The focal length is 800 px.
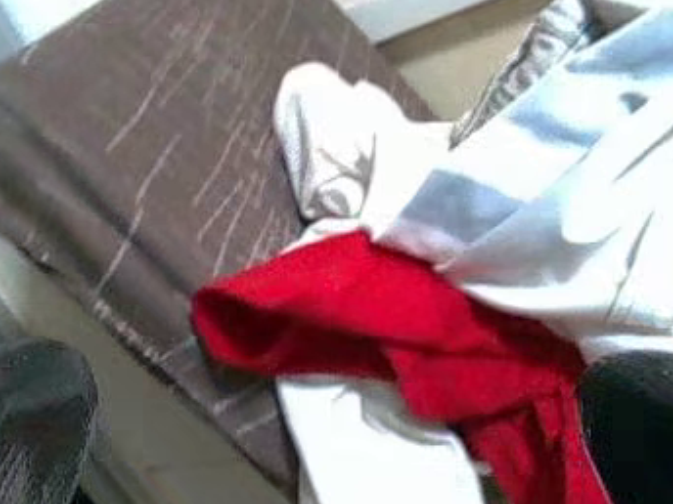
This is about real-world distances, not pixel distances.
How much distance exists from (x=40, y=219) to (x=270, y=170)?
14.7 centimetres

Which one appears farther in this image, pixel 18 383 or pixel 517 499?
pixel 517 499

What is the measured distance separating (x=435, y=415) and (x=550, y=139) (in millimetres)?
112

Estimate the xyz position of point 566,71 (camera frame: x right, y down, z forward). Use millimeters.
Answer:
(82, -64, 297)

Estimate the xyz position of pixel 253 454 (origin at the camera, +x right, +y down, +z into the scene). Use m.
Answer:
(-0.037, 0.089, 0.341)

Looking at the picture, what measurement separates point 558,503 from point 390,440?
72mm

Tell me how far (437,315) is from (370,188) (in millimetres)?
88

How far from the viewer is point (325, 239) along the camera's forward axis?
0.34 metres

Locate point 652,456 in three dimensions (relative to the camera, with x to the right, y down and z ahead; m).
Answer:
(0.034, 0.022, 0.088)

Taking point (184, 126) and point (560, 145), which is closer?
point (560, 145)

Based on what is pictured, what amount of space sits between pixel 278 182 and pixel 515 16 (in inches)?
9.75

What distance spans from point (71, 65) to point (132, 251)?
0.10 m

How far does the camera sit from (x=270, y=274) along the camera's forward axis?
305 mm

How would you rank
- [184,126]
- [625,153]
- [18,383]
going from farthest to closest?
[184,126]
[625,153]
[18,383]

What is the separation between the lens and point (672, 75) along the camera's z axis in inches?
11.42

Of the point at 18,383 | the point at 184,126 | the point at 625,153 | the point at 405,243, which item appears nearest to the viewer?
the point at 18,383

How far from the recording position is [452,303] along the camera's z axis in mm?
314

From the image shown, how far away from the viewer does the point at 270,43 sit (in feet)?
1.61

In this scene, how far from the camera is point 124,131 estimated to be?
349mm

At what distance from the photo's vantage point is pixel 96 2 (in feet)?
1.41

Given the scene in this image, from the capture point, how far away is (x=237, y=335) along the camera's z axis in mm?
315

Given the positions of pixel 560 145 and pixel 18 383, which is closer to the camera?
pixel 18 383

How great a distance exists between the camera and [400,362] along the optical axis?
0.30 meters
